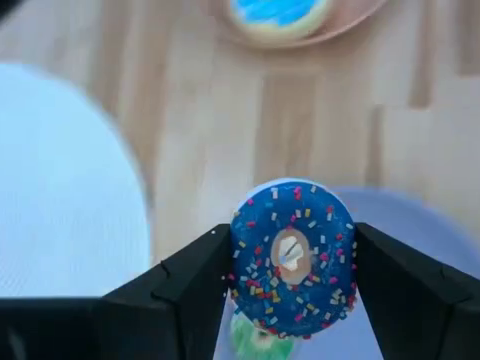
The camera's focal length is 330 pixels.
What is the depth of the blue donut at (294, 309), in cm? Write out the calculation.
Actual size ≈ 4.8 cm
Opposite edges: (292, 180), (292, 335)
Apparent size = 335 − 180 = 155 px
Depth = focal length × actual size / apparent size = 330 × 4.8 / 155 = 10.2 cm
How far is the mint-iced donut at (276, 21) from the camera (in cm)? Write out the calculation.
Actual size ≈ 6.6 cm
Opposite edges: (234, 21), (323, 21)
Apparent size = 323 − 234 = 89 px
Depth = focal length × actual size / apparent size = 330 × 6.6 / 89 = 24.5 cm
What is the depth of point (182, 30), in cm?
28.0
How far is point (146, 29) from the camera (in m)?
0.286
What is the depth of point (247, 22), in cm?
23.8
